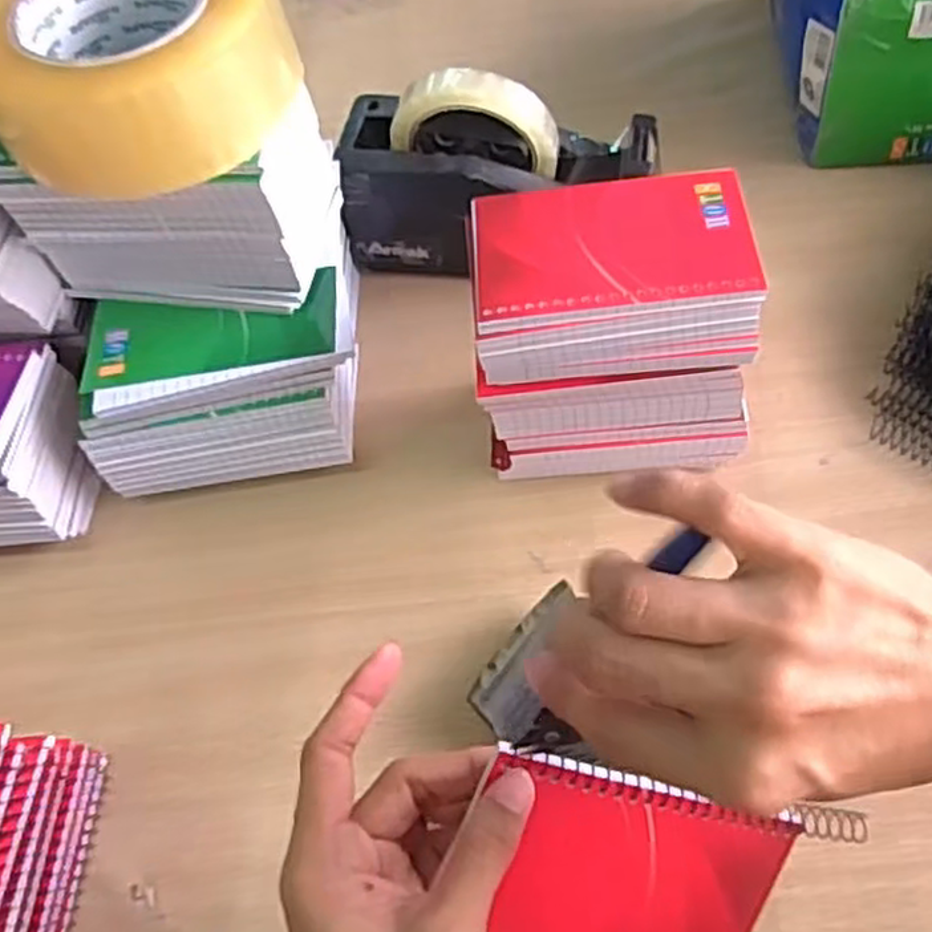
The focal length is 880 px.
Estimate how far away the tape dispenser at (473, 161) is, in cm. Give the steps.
Opposite edges: (336, 145), (659, 169)
True size ≈ 20.2 cm
Size in pixels = √((659 - 336)² + (169 - 145)²) = 324 px
Depth = focal length × true size / size in pixels = 880 × 20.2 / 324 = 54.9 cm
